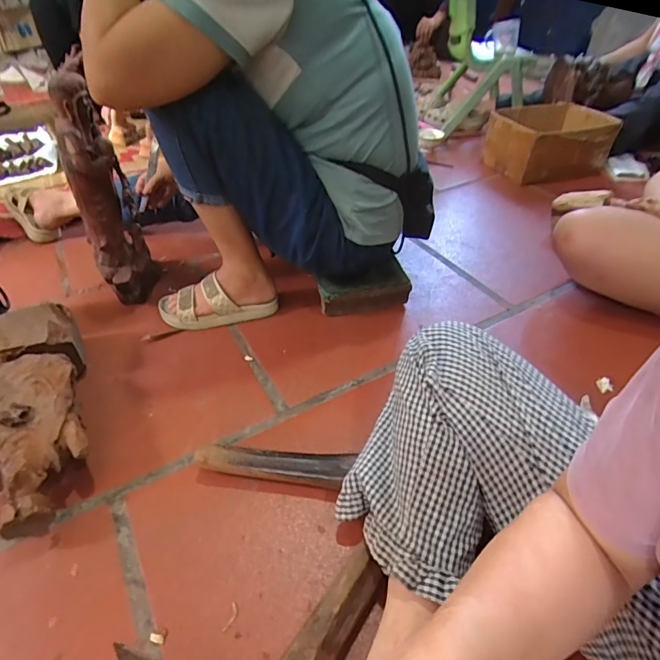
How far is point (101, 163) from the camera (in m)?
0.716
